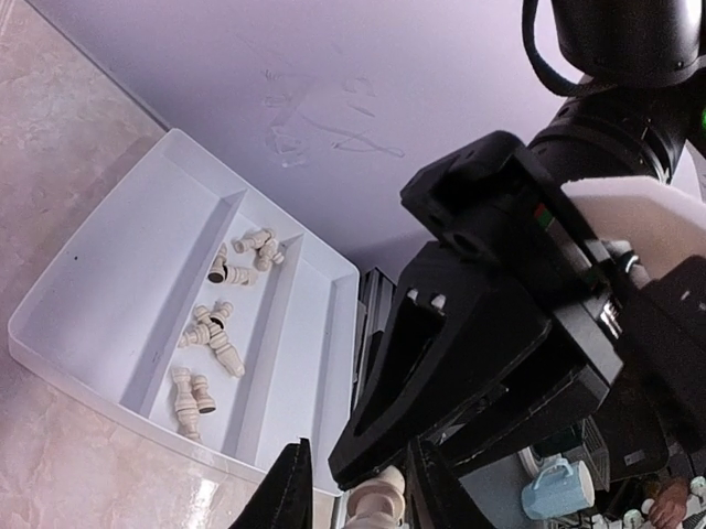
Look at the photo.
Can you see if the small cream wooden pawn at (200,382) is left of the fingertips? yes
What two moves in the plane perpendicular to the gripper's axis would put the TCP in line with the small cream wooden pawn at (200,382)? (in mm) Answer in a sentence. Aligning the claw with the small cream wooden pawn at (200,382) in the gripper's own frame takes 115mm to the left and 107mm down.
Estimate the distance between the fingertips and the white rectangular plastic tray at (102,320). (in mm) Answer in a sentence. The gap between the jaw tips and the white rectangular plastic tray at (102,320) is about 230mm.
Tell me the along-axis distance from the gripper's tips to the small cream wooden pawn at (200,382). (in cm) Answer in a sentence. For the fingertips to be even with the small cream wooden pawn at (200,382), the arm must advance 13.7cm.
